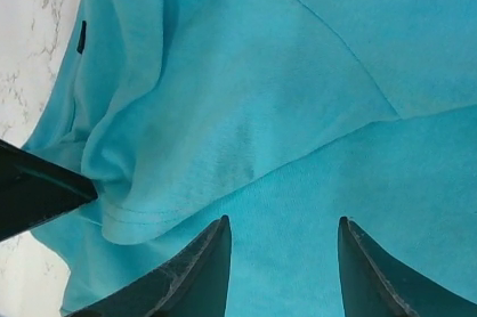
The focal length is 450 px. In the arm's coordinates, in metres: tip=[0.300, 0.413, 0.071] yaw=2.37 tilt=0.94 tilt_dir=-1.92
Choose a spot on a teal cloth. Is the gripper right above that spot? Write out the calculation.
Teal cloth: at (426, 67)
Spot straight below the gripper: (344, 211)
Error right in the image ≈ 0.036 m
Error up in the image ≈ 0.057 m
Image right, in the arm's axes = (cos(yaw), sin(yaw)) = (cos(2.37), sin(2.37)) = (-0.717, 0.697)
Image up, in the arm's axes = (-sin(yaw), cos(yaw)) = (-0.697, -0.717)
Move = error right × image right + error up × image up = 0.036 × (-0.717, 0.697) + 0.057 × (-0.697, -0.717) = (-0.066, -0.016) m
New position = tip + move = (0.300, 0.413) + (-0.066, -0.016) = (0.234, 0.397) m
Distance to move = √((-0.066)² + (-0.016)²) = 0.068 m
Lined up (within 0.02 m)? 0.068 ≥ 0.02, so no
